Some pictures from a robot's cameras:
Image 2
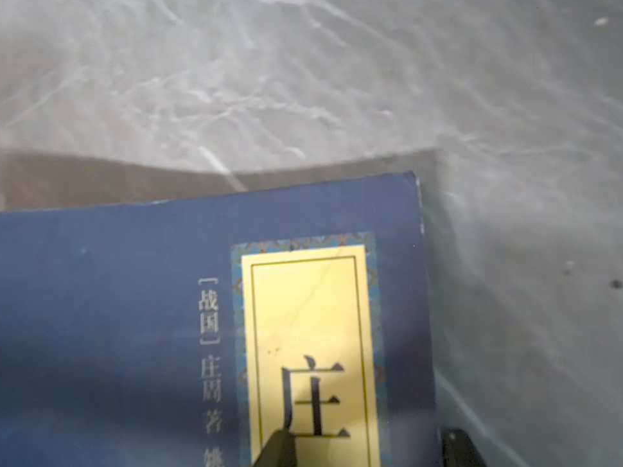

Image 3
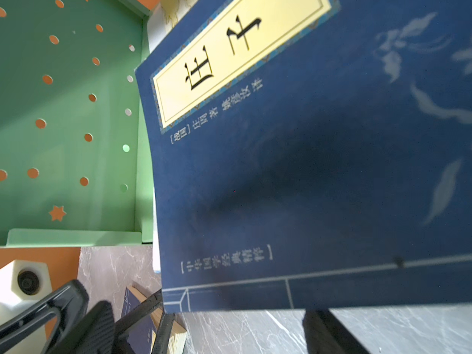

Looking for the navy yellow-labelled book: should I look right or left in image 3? right
